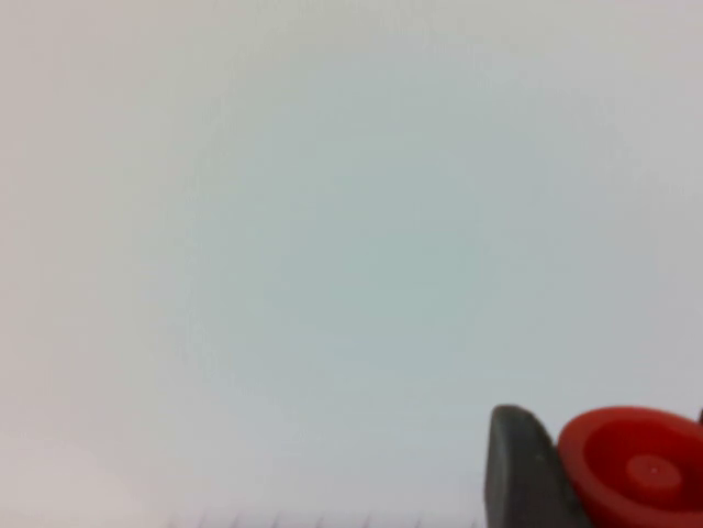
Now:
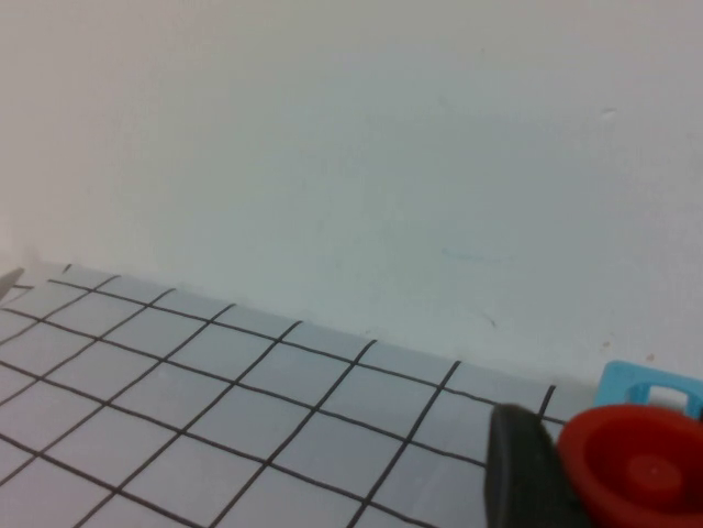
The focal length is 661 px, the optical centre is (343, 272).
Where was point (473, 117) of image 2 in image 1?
[428, 370]
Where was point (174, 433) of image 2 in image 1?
out of view
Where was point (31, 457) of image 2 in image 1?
out of view
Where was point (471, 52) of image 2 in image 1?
[414, 341]
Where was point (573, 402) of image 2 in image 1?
hidden
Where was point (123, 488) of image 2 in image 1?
out of view
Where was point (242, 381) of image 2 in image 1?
out of view
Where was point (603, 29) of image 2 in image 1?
[476, 323]
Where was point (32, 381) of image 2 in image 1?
out of view
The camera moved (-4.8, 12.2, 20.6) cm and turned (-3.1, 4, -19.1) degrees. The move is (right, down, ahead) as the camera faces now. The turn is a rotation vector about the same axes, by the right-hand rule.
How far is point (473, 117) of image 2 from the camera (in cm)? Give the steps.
In image 1: (428, 370)
Lens distortion: small
Without the rotation = (428, 370) rotated by (3.1, -4, 19.1) degrees = (351, 348)
Shift in y = 348 - 117 = 231 px
Pixels from centre = 348 - 272 = 76 px
Depth = (focal length * move down - pixels from centre * move ahead) / shift = (661 * 12.2 - 76 * 20.6) / 231 = (8064.2 - 1565.6) / 231 = 6498.6 / 231 = 28.1 cm
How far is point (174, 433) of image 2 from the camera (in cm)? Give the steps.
In image 1: out of view, so can't triangulate
Depth: about 29.1 cm
